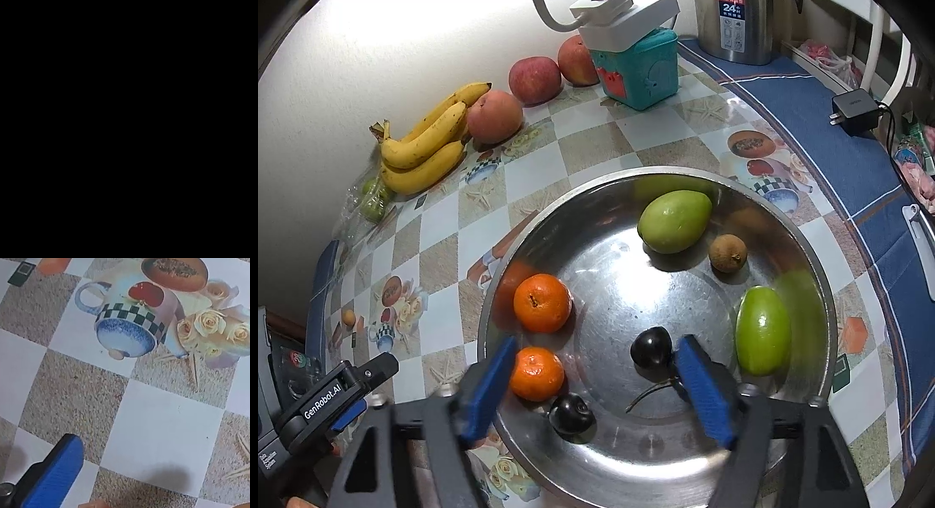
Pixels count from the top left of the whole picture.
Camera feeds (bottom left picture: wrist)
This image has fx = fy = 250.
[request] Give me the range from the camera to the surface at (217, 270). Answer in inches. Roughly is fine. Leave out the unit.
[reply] 7
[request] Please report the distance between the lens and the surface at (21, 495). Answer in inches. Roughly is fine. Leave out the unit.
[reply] 3
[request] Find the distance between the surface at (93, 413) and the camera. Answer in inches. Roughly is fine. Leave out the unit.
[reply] 7
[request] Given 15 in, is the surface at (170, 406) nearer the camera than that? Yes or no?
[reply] yes
